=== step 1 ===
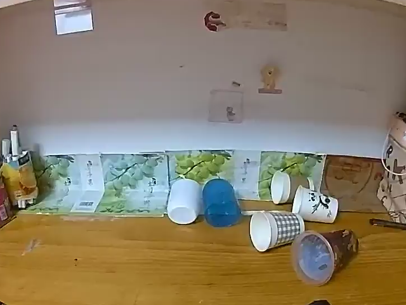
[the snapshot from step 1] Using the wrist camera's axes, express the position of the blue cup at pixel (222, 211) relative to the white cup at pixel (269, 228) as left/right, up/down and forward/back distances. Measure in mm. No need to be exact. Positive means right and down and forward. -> -65, -29, 91
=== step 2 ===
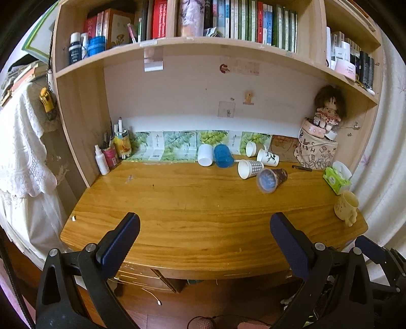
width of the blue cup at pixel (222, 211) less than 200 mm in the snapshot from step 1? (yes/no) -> yes
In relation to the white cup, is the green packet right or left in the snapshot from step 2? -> right
